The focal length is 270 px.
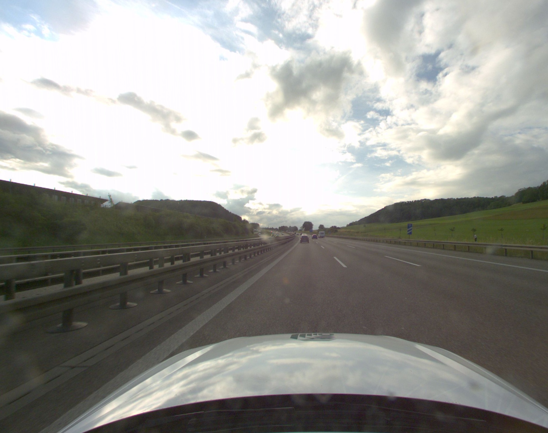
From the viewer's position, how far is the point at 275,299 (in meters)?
6.46

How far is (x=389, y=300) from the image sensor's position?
18.9ft

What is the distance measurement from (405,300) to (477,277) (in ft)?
15.7

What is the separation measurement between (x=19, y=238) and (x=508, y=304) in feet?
120

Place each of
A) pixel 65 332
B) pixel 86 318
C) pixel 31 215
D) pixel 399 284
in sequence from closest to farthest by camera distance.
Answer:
pixel 65 332
pixel 86 318
pixel 399 284
pixel 31 215

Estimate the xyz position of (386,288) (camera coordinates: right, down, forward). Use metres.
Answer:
(3.24, 2.04, 7.14)

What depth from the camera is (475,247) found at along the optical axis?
18.2m

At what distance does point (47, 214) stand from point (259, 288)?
34055mm

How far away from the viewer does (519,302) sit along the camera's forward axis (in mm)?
5062

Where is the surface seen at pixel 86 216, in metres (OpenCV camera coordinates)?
(-25.00, 0.19, 40.03)

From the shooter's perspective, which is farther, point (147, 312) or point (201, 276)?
point (201, 276)

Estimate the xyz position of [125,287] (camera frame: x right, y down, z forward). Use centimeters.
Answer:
(-281, 138, 552)

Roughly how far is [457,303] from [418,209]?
31108 millimetres

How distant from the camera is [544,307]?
4588 millimetres

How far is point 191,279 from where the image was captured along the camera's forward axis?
956cm

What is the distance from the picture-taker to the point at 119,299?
5.95m

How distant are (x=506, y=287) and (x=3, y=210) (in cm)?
3955

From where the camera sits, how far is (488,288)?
654 centimetres

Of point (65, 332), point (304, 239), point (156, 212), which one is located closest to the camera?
point (65, 332)

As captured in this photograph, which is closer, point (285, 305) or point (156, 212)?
point (285, 305)

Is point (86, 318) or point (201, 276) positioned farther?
point (201, 276)

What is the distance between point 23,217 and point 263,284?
3129 centimetres

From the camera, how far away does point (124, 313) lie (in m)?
5.59
